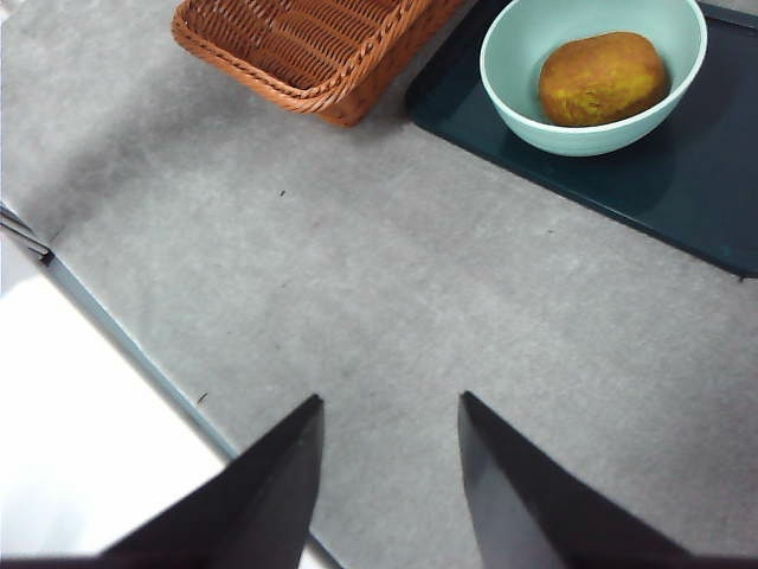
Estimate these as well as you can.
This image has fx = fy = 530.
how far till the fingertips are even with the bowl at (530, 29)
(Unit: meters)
Approximately 0.273 meters

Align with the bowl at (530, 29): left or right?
Right

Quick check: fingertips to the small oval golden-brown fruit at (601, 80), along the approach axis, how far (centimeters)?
Approximately 21.6 centimeters

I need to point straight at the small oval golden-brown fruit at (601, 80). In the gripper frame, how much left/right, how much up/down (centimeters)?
Right by 11.8 centimeters and up by 6.9 centimeters

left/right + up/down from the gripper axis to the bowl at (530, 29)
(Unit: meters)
Right by 0.090 meters and up by 0.099 meters

